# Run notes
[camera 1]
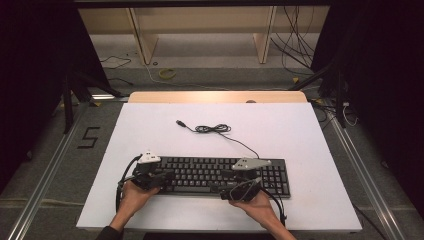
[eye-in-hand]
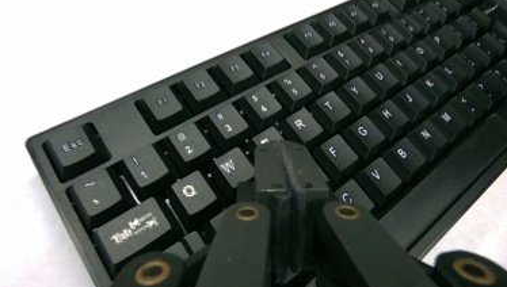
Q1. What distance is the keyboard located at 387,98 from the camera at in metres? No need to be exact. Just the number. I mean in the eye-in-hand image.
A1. 0.15

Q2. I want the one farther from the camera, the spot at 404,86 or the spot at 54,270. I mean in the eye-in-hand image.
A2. spot at 404,86

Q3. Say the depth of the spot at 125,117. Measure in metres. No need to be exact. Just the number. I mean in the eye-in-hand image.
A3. 0.12

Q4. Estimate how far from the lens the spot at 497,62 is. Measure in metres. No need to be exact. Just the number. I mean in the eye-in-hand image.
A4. 0.18

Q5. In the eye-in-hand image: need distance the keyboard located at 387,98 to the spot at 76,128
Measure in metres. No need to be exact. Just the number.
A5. 0.15

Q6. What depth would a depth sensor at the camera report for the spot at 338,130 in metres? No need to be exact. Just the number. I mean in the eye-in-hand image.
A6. 0.14

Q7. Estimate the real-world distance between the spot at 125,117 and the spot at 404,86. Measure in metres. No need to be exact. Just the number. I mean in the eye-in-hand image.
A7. 0.14

